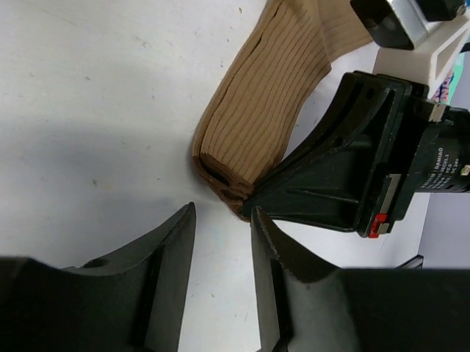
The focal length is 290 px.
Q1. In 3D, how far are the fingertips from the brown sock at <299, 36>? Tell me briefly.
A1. The brown sock at <299, 36> is located 15 cm from the end effector's fingertips.

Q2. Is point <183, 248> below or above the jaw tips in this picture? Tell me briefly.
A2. Point <183, 248> appears below the jaw tips in the picture.

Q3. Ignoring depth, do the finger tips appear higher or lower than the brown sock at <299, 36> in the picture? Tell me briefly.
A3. The finger tips are lower in the picture.

